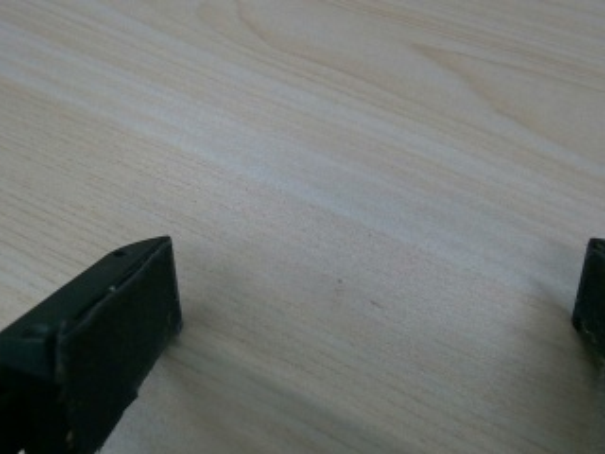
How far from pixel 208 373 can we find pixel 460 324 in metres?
0.060

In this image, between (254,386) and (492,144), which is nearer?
(254,386)

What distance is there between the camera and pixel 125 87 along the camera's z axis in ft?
0.453

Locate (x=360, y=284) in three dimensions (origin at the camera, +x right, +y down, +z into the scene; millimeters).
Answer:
(15, 14, 102)

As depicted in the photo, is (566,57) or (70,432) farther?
(566,57)

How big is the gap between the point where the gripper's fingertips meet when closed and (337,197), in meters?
0.017

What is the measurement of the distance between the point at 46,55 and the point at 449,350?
0.159m

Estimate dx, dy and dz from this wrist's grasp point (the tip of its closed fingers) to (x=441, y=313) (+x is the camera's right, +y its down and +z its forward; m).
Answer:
(0.015, 0.014, -0.014)

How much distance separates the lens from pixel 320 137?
124 mm

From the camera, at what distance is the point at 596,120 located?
0.119 m

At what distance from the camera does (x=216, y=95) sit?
13.4cm

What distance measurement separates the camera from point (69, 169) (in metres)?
0.125

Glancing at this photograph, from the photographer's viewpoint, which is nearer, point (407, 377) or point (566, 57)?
point (407, 377)

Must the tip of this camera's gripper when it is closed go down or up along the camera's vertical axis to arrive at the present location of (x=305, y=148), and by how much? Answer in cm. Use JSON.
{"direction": "up", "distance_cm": 3.0}

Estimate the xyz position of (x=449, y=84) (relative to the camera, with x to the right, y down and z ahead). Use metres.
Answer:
(0.048, -0.047, 0.130)

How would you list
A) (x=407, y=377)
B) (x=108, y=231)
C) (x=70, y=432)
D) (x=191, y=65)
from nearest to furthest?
1. (x=70, y=432)
2. (x=407, y=377)
3. (x=108, y=231)
4. (x=191, y=65)

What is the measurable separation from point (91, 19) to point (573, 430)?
0.193m

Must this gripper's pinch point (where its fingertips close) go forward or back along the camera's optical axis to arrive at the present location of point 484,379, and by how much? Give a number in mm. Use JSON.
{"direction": "back", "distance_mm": 21}

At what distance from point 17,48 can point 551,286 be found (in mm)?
185

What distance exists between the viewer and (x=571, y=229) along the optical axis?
0.104m

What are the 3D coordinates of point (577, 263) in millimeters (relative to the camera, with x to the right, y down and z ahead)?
(71, 10, 100)

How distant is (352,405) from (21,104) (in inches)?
5.33

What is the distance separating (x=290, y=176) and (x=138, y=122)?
52 mm

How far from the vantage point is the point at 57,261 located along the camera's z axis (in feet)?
0.366

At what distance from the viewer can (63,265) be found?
0.111 metres

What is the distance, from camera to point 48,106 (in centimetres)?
13.7

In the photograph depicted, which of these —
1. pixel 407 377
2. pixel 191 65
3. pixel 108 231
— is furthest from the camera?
pixel 191 65
